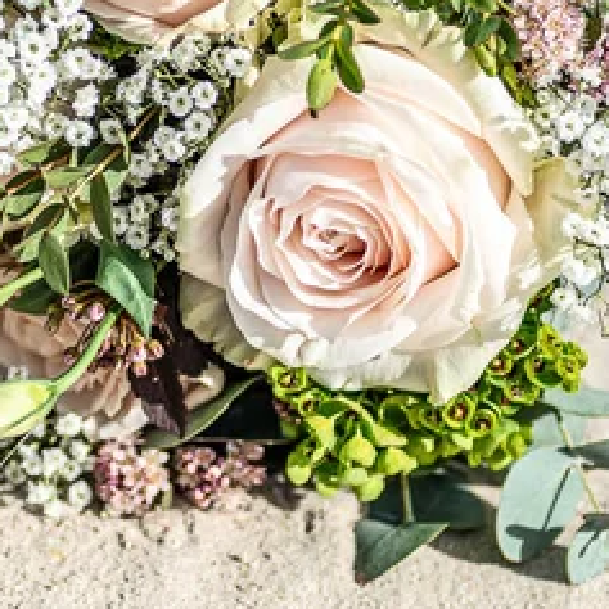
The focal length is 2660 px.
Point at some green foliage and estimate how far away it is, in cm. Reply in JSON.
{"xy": [420, 422], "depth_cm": 69.9}
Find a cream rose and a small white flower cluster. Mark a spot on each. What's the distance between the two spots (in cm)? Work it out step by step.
Cream rose: pixel (373, 219), depth ≈ 65.4 cm
Small white flower cluster: pixel (42, 68), depth ≈ 65.7 cm
Difference across the image ≈ 9.0 cm
Depth difference = 65.7 - 65.4 = 0.3 cm
Total distance = √(difference across the image² + depth difference²) = √(9.0² + 0.3²) = 9.0 cm
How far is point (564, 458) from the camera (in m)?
0.74
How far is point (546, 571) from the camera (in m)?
0.73
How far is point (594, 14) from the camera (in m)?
0.67
